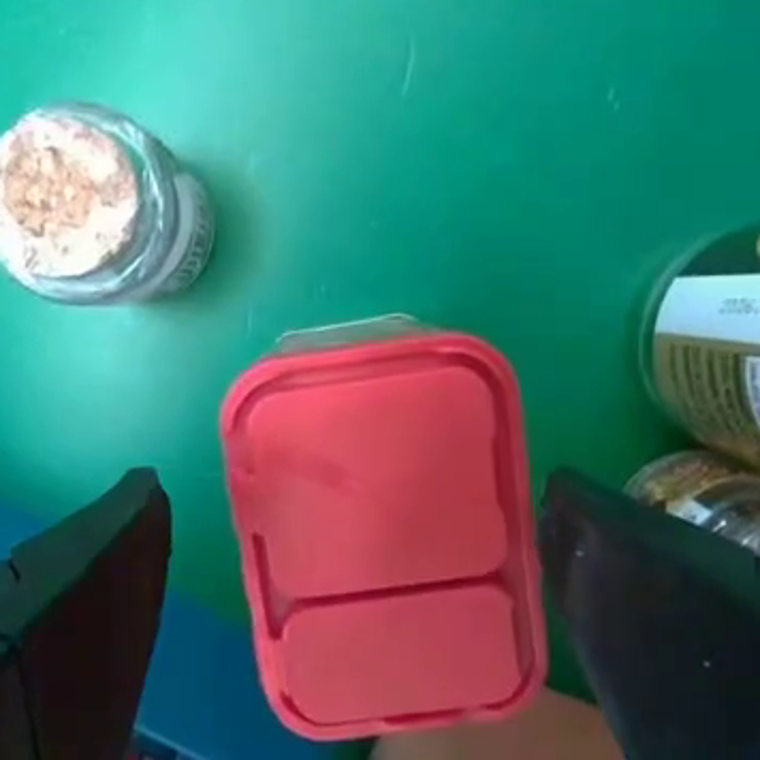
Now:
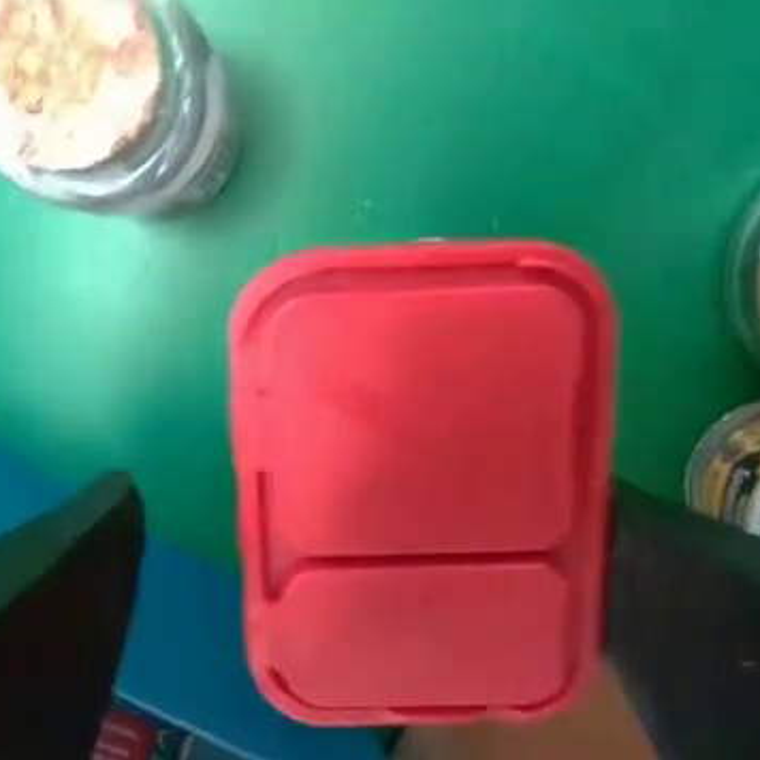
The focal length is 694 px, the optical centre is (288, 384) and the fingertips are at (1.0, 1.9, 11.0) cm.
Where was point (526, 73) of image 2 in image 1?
[456, 179]
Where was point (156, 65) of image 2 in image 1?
[134, 196]
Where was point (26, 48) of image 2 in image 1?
[32, 184]
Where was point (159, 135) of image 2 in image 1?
[138, 247]
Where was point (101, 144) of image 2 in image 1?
[91, 257]
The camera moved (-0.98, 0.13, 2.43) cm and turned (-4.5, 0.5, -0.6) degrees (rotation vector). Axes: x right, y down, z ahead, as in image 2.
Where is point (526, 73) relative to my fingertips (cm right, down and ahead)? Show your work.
In image 1: (456, 179)
Lens distortion: small
Without the rotation = (456, 179) rotated by (4.5, -0.5, 0.6) degrees = (456, 121)
Shift in x = 456 - 526 = -70 px
Pixels from centre = 456 - 288 = 168 px
Depth = (focal length * move right - pixels from centre * move ahead) / shift = (694 * (-0.98) - 168 * 2.43) / (-70) = (-680.12 - 408.24) / (-70) = -1088.36 / (-70) = 15.5 cm
Right of the camera = (x - centre x) * depth / focal length = (526 - 288) * 15.5 / 694 = 5.3 cm
Down from the camera = (y - centre y) * depth / focal length = (73 - 384) * 15.5 / 694 = -6.9 cm
Offset = (right, down, depth) - fingertips = (5.3, -6.9, 15.5) - (1.0, 1.9, 11.0) = (4.3, -8.8, 4.5) cm
If I closed now, would that point be between the fingertips? no
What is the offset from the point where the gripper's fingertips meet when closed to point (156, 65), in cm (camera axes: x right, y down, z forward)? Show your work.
In image 1: (134, 196)
Lens distortion: small
Without the rotation = (134, 196) rotated by (4.5, -0.5, 0.6) degrees = (126, 134)
Shift in y = 134 - 65 = 69 px
Pixels from centre = 134 - 384 = -250 px
Depth = (focal length * move down - pixels from centre * move ahead) / shift = (694 * 0.13 - (-250) * 2.43) / 69 = (90.22 - (-607.5)) / 69 = 697.72 / 69 = 10.1 cm
Right of the camera = (x - centre x) * depth / focal length = (156 - 288) * 10.1 / 694 = -1.9 cm
Down from the camera = (y - centre y) * depth / focal length = (65 - 384) * 10.1 / 694 = -4.6 cm
Offset = (right, down, depth) - fingertips = (-1.9, -4.6, 10.1) - (1.0, 1.9, 11.0) = (-2.9, -6.5, -0.9) cm
If I closed now, would that point be between the fingertips? no
